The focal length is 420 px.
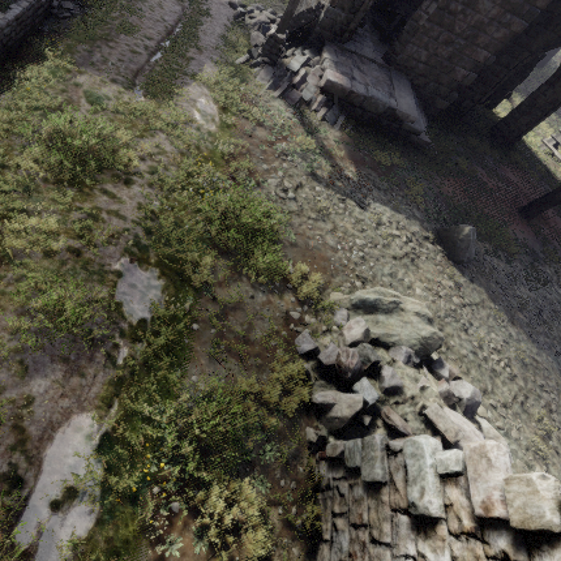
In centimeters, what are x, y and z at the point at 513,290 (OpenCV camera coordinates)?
(661, 19, 1276)

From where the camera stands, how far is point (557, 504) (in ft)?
11.8

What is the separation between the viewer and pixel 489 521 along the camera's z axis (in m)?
4.08

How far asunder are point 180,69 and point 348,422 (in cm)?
958

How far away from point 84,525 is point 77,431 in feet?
3.36

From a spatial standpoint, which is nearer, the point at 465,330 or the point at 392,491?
the point at 392,491

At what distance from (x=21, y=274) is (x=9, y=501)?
3.02 m

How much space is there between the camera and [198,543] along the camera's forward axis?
18.2 ft

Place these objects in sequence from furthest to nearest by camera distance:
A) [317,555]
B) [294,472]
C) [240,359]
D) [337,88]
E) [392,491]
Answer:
[337,88] > [240,359] > [294,472] > [317,555] > [392,491]

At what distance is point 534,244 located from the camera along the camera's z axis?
1506cm

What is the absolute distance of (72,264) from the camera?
254 inches

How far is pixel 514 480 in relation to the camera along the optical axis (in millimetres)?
3834

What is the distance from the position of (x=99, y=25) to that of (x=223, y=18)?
4.78 m

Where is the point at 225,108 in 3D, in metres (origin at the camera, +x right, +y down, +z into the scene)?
(-1.52, -4.66, 10.76)

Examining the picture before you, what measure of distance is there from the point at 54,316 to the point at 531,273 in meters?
13.6

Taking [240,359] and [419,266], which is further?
[419,266]

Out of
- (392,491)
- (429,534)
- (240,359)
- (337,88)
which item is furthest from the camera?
(337,88)

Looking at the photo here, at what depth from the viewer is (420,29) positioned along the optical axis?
13417 mm

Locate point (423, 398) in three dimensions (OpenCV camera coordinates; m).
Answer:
(2.49, 2.04, 7.98)

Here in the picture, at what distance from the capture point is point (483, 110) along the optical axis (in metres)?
20.2

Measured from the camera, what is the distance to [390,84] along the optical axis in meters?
14.1

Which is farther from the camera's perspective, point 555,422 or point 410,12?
point 410,12

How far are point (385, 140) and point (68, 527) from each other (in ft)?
42.4
